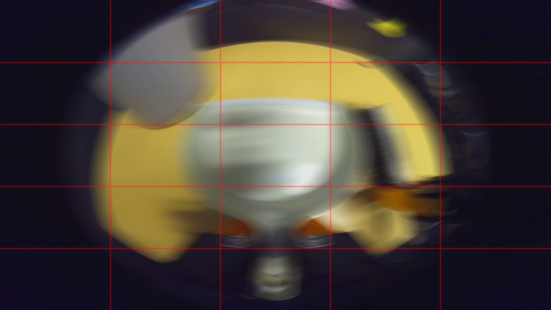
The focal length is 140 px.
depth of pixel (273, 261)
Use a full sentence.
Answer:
The distance from the camera to pixel (273, 261) is 79 mm.
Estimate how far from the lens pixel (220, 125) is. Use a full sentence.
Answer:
The distance between the lens and pixel (220, 125) is 139 mm.
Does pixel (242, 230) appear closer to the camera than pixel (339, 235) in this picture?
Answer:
No
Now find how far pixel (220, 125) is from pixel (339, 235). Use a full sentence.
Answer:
The real-world distance between pixel (339, 235) and pixel (220, 125) is approximately 158 mm.
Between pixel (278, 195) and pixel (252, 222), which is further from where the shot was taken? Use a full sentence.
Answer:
Of pixel (252, 222) and pixel (278, 195), the one sitting further away is pixel (278, 195).
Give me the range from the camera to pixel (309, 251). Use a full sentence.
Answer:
Along the camera's viewing axis, pixel (309, 251) is 57 mm out.
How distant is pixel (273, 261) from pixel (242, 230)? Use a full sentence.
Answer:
Between pixel (242, 230) and pixel (273, 261), the distance is 40 mm.
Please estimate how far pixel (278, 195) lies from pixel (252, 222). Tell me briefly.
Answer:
Straight-line distance, pixel (278, 195) to pixel (252, 222): 44 mm.
